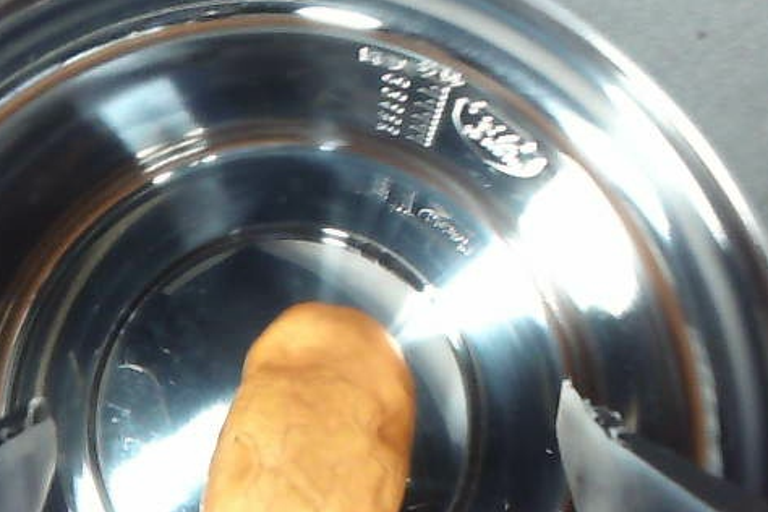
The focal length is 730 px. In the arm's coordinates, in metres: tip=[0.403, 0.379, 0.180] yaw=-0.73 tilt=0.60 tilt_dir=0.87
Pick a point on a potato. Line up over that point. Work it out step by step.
Potato: pixel (308, 467)
Going straight down, the gripper lands at: (314, 427)
Gap right in the image ≈ -0.001 m
Gap up in the image ≈ -0.009 m
Image right, in the arm's axes = (cos(yaw), sin(yaw)) = (cos(-0.73), sin(-0.73)) = (0.745, -0.667)
Image up, in the arm's axes = (-sin(yaw), cos(yaw)) = (0.667, 0.745)
Move = gap right × image right + gap up × image up = -0.001 × (0.745, -0.667) + (-0.009) × (0.667, 0.745) = (-0.007, -0.006) m
New position = tip + move = (0.403, 0.379) + (-0.007, -0.006) = (0.396, 0.373) m
Length of the move = √((-0.007)² + (-0.006)²) = 0.009 m
Lined up already (within 0.02 m)? 0.009 < 0.02, so yes
